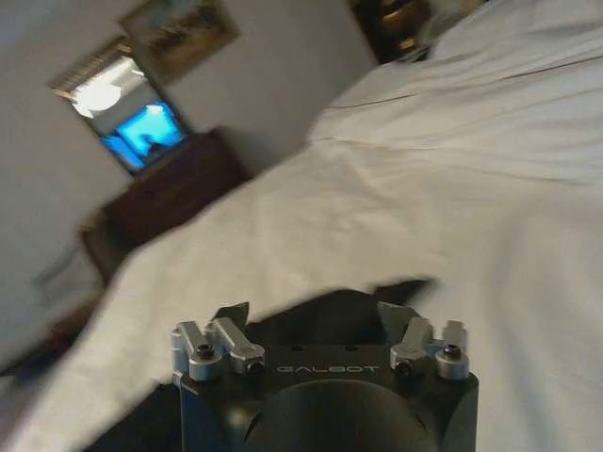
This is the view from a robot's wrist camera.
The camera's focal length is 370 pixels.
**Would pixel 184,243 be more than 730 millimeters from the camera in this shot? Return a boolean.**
True

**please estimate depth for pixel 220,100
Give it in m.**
3.351 meters

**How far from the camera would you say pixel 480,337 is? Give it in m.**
0.362 meters

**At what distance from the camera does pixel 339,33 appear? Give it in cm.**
332.9 centimeters

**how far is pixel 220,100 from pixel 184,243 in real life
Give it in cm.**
238.6 centimeters

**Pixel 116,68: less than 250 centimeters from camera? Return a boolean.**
False

